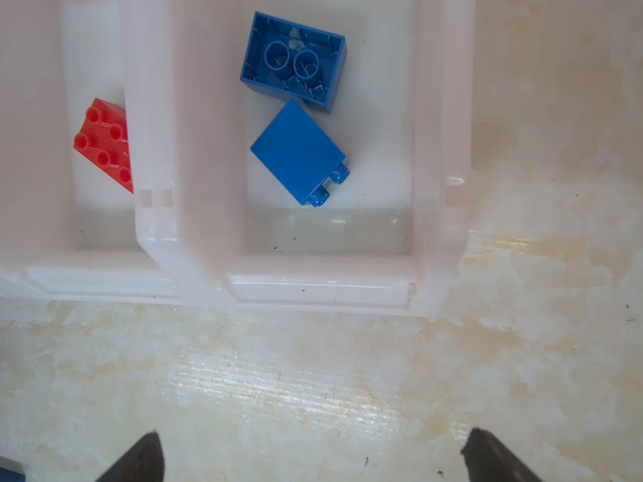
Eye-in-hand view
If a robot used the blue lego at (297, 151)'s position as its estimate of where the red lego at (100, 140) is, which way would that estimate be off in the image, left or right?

right

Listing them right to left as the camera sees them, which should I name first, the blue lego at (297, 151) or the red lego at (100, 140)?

the blue lego

